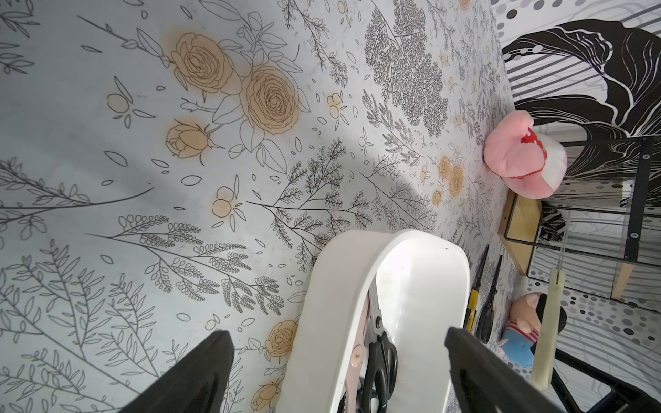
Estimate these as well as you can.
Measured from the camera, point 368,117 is 21cm away.
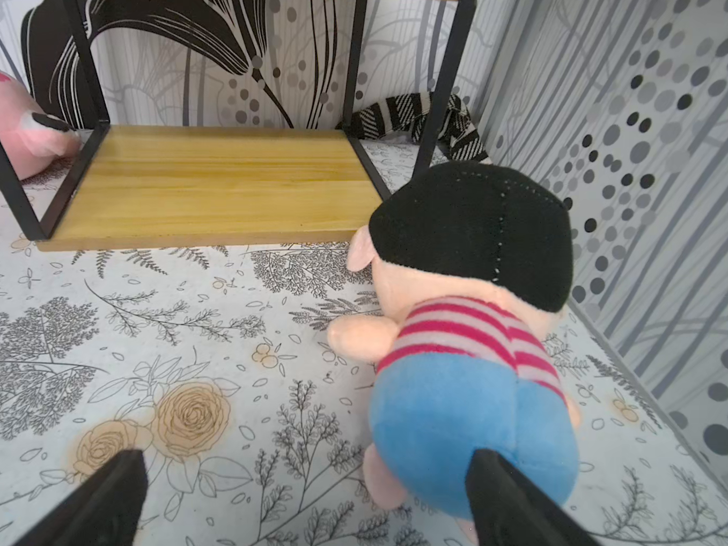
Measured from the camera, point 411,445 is 15cm away.
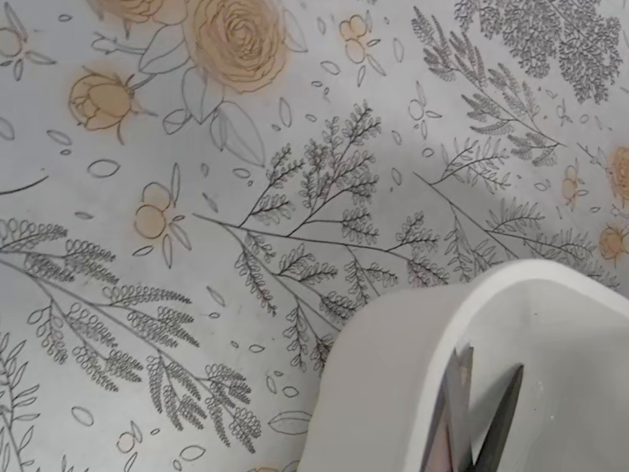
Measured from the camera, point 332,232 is 20cm away.
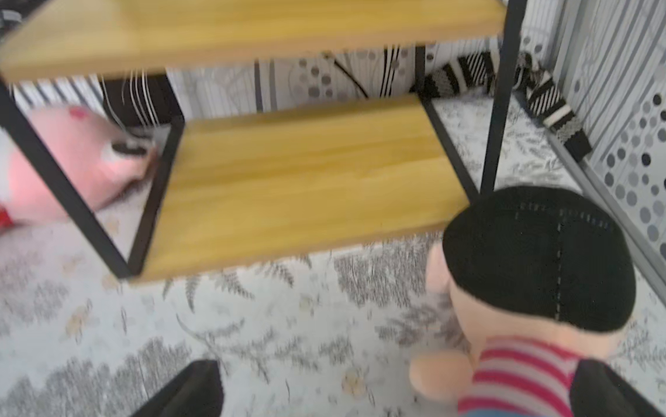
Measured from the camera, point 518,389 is 18cm away.
